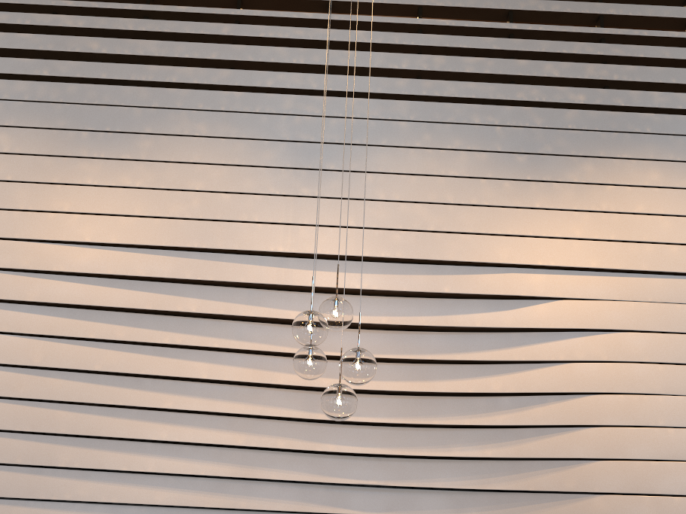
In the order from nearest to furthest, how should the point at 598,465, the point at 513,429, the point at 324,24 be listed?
the point at 598,465, the point at 513,429, the point at 324,24

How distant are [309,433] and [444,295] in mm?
1155

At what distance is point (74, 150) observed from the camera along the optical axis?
159 inches

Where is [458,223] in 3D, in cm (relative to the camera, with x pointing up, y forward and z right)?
(19, 394, 68)

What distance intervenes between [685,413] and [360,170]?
2.27 meters

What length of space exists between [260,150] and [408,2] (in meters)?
1.46

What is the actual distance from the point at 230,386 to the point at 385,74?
2187 mm

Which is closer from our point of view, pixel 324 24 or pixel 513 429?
pixel 513 429

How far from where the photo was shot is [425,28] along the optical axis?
452 centimetres

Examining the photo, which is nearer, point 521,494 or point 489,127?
point 521,494

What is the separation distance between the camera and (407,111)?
13.8 feet

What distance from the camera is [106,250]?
384cm

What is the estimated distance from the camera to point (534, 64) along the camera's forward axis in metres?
4.35

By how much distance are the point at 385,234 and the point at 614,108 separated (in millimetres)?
1694

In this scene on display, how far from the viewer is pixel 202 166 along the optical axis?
4025 millimetres

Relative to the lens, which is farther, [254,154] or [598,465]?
[254,154]

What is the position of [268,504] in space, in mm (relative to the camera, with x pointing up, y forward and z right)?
(-1484, 3844, -448)

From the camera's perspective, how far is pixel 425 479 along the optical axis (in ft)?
12.8

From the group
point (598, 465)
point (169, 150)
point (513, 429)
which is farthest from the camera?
point (169, 150)

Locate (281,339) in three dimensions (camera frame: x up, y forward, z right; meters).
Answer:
(-0.48, 3.87, -0.36)

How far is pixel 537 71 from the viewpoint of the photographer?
171 inches

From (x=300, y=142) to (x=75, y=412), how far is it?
80.8 inches

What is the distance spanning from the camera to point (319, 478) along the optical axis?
391 centimetres
